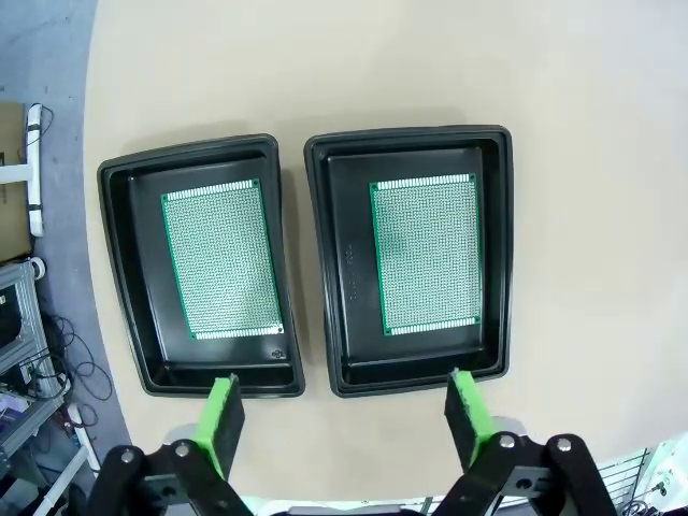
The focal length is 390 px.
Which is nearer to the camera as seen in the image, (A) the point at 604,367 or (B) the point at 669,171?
(B) the point at 669,171

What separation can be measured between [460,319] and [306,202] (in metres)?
0.151

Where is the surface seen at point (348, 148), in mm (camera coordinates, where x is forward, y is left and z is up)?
(250, -3, 76)

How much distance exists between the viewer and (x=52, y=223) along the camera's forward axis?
1.140 meters

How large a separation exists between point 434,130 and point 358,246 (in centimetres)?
9.9

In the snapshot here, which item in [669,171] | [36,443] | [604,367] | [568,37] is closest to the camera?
[568,37]

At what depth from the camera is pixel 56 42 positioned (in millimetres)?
965

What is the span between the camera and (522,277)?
29.4 centimetres

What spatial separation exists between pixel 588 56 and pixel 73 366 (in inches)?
70.12

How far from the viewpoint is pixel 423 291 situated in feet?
0.960

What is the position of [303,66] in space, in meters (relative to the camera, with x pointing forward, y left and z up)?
(0.252, 0.029, 0.141)

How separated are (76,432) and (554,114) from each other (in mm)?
1971

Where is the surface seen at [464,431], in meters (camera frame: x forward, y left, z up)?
(0.113, -0.039, -0.054)

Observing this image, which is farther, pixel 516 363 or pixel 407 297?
pixel 516 363

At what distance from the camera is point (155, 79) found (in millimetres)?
250

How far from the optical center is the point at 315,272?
290mm

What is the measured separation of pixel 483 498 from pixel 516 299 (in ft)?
0.814

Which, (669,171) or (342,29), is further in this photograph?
(669,171)

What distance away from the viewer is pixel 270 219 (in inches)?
10.73

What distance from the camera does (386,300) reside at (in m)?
0.294

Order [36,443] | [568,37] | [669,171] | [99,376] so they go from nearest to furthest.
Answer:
1. [568,37]
2. [669,171]
3. [99,376]
4. [36,443]

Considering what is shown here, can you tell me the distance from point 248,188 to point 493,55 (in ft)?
0.688

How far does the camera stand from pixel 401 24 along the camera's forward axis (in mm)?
244
